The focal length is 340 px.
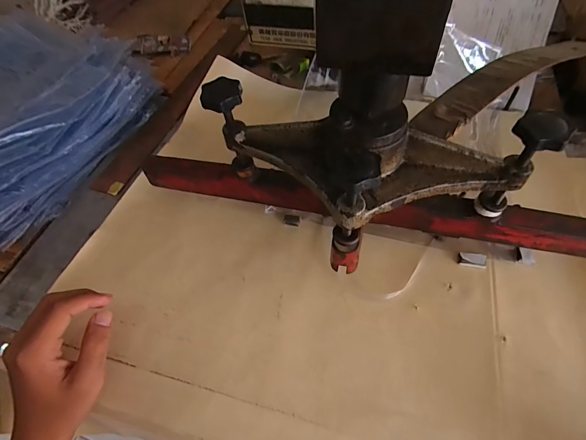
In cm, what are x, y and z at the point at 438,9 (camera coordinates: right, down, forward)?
(7.3, -10.6, 17.3)

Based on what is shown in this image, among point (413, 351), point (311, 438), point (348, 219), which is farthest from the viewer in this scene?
point (413, 351)

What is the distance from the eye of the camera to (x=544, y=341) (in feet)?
1.017

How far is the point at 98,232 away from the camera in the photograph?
0.418 metres

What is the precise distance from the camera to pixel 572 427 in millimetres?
272

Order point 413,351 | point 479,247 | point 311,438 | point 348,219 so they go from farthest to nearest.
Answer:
point 479,247 → point 413,351 → point 311,438 → point 348,219

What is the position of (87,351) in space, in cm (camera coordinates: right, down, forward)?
(-17.1, 10.9, 28.5)

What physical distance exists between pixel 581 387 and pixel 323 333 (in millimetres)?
218

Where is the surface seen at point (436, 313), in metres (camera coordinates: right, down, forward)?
(0.138, 0.090, 0.330)

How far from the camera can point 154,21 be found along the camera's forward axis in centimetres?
80.5

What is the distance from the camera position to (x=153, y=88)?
55.7cm

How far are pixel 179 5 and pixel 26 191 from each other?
0.632m

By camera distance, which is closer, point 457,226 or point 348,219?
point 348,219

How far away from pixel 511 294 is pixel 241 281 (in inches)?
10.67

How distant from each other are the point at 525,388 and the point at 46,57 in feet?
2.326

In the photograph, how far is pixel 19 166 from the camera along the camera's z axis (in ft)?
1.327

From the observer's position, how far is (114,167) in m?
0.485

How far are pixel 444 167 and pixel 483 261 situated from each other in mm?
137

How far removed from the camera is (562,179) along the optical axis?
423 mm

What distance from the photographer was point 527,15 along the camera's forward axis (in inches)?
20.71

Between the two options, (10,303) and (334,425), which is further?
(10,303)

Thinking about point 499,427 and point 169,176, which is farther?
point 169,176

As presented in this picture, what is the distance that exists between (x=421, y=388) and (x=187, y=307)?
0.763 ft
